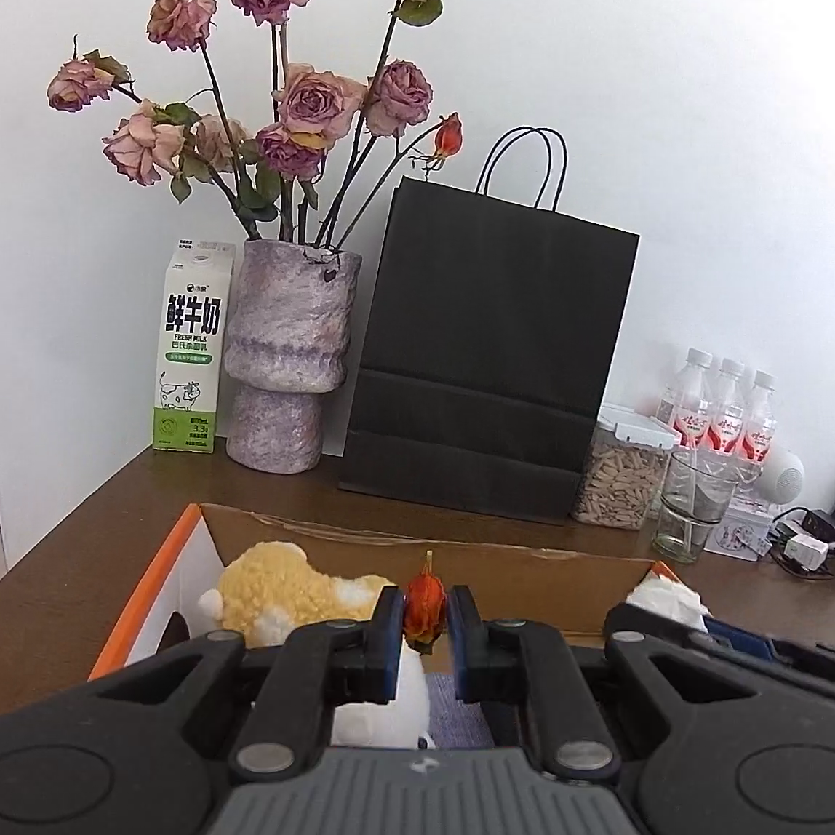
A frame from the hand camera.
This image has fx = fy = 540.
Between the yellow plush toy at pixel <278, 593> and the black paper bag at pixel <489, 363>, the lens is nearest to the yellow plush toy.
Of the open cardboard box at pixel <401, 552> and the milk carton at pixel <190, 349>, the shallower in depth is the open cardboard box.
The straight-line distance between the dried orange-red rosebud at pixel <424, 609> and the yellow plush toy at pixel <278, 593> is 11 cm.
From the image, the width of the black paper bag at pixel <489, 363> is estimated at 25 cm.
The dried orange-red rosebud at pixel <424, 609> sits 15 cm from the camera.
